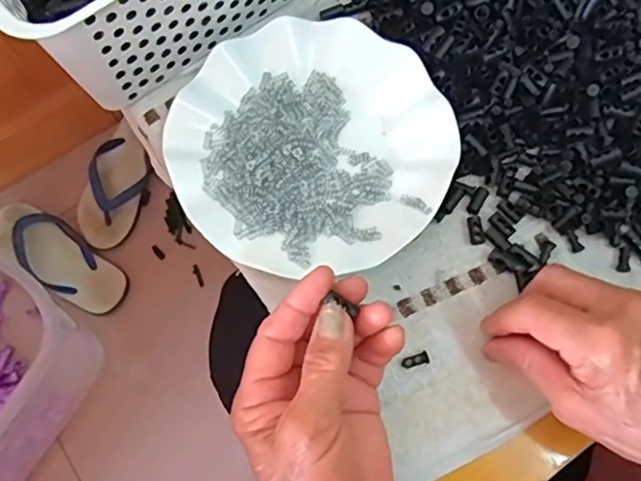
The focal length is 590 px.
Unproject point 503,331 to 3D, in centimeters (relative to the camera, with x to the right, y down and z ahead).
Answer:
(10.6, 5.3, 34.4)

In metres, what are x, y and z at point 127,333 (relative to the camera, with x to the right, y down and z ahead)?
(-0.287, 0.139, 0.875)

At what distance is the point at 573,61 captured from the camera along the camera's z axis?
1.333ft

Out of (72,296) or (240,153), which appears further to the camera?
(72,296)

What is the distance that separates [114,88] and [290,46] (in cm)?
12.5

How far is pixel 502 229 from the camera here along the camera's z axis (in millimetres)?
389

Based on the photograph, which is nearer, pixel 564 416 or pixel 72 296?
pixel 564 416

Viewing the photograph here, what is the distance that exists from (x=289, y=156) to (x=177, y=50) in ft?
0.347

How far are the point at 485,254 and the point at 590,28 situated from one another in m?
0.180

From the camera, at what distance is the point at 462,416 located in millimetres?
362

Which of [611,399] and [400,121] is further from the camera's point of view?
[400,121]

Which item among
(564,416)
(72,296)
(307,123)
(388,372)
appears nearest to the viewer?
(564,416)

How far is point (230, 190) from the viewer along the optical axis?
0.388 m

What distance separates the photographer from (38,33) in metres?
0.314

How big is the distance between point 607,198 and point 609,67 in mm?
93

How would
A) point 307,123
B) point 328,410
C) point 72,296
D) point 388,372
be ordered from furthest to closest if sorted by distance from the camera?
point 72,296, point 307,123, point 388,372, point 328,410

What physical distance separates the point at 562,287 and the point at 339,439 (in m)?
0.146

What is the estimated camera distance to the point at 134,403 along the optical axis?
0.859 meters

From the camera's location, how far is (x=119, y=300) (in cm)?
87.4

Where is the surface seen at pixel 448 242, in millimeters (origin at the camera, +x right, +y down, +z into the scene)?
(85, 1, 393)

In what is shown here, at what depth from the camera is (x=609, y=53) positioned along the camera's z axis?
0.409 m

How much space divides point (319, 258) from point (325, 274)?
65 mm

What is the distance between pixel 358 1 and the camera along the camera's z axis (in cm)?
44.3
